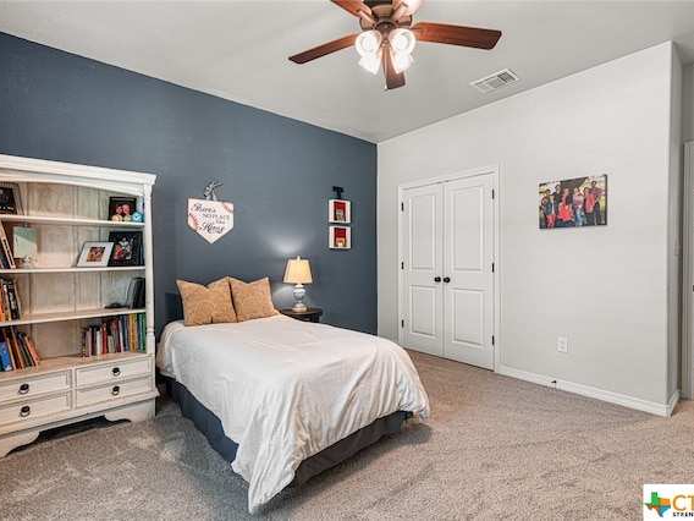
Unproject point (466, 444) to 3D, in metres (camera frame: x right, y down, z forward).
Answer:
(0.74, 1.13, 2.25)

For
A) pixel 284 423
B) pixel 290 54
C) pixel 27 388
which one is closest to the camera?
pixel 284 423

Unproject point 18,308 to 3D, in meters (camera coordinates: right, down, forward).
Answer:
(-2.08, 0.31, 2.42)

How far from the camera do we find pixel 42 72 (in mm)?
2698

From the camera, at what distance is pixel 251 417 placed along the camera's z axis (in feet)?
5.74

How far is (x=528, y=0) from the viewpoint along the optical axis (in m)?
2.11

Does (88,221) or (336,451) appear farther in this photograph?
(88,221)

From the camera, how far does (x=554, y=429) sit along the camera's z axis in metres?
2.40

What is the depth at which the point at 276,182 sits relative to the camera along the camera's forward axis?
155 inches

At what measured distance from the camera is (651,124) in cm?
259

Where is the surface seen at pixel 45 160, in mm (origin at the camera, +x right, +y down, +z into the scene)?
(-1944, -644, 2463)

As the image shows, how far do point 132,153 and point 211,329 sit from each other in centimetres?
160

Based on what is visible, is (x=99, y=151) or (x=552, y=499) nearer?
(x=552, y=499)

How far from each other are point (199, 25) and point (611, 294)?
3.53 m

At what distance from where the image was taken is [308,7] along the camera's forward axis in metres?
2.21

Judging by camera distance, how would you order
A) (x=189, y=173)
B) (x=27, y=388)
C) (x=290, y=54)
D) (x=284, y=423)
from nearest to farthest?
1. (x=284, y=423)
2. (x=27, y=388)
3. (x=290, y=54)
4. (x=189, y=173)

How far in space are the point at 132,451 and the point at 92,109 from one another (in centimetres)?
247

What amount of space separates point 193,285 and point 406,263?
8.19ft

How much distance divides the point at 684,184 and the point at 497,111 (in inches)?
64.1

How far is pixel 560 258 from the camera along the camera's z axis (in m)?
3.11

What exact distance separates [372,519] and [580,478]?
3.69ft

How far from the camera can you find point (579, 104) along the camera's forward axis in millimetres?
2972
